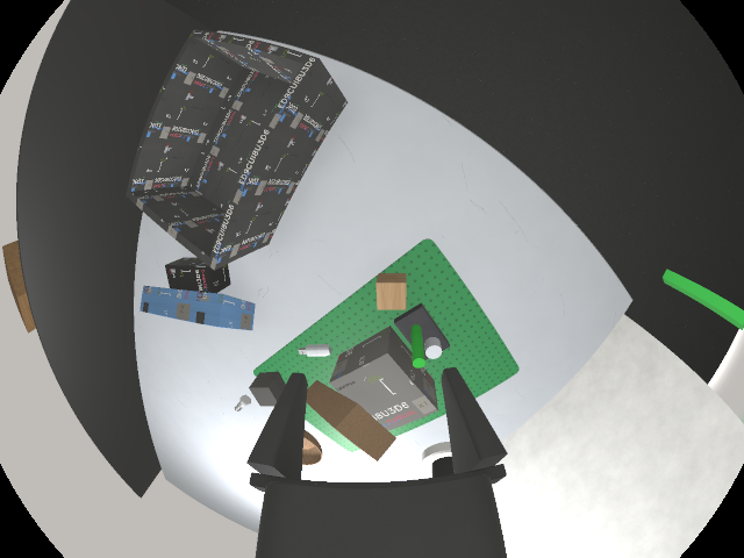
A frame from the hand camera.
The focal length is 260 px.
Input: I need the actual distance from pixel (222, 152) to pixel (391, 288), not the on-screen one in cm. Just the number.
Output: 26.3
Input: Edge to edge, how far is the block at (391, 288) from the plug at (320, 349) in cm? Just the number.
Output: 9.4
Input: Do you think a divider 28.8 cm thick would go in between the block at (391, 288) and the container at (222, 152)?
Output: no
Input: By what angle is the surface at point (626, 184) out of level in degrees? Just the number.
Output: 0
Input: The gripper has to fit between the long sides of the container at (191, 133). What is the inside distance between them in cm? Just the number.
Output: 14.3
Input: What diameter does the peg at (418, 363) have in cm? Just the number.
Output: 1.2
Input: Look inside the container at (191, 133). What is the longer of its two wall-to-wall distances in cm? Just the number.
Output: 17.3
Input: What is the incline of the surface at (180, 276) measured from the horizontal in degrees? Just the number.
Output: 0
